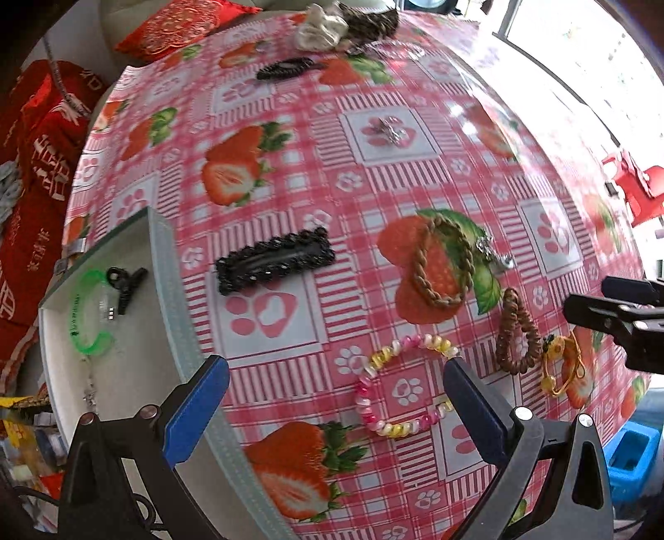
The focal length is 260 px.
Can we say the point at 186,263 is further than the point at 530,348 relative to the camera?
Yes

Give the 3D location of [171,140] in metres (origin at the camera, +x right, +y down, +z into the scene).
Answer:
(-0.177, -0.155, 0.202)

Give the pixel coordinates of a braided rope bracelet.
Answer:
[441, 262]

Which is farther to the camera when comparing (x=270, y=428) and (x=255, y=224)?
(x=255, y=224)

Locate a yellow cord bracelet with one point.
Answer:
[560,365]

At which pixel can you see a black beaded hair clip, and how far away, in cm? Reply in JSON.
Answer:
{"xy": [273, 259], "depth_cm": 16.1}

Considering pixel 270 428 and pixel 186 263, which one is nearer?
pixel 270 428

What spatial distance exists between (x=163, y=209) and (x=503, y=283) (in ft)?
0.93

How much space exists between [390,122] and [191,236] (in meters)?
0.20

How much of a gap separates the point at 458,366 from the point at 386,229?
0.355ft

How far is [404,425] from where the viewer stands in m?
0.14

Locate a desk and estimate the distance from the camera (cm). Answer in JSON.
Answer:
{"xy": [415, 174], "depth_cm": 18.1}

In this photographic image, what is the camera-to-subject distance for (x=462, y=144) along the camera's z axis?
0.19 m

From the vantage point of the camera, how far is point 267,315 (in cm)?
16.0

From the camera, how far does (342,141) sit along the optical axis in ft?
0.62

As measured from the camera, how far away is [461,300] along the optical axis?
6.00 inches

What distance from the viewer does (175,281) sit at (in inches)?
6.09

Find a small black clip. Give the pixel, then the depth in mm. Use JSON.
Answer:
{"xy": [124, 280], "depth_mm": 149}

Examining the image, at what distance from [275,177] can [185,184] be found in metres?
0.09

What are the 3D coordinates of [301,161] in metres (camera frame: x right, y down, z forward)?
(-0.026, -0.096, 0.185)

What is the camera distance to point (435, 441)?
0.14 meters

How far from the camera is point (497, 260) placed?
0.16m

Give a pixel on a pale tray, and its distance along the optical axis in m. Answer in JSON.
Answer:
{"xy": [166, 291], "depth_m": 0.136}
